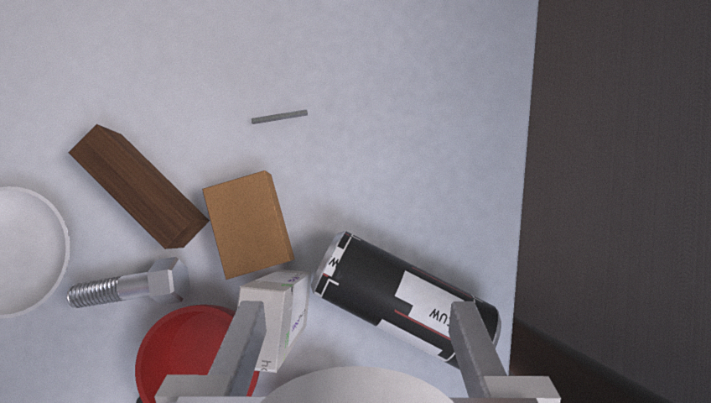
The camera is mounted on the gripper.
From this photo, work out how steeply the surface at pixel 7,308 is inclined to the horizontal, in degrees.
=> 52 degrees
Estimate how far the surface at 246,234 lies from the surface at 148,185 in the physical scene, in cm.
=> 8 cm
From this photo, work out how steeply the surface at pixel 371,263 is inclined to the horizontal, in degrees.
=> 35 degrees
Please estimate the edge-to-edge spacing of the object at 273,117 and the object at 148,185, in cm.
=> 8 cm
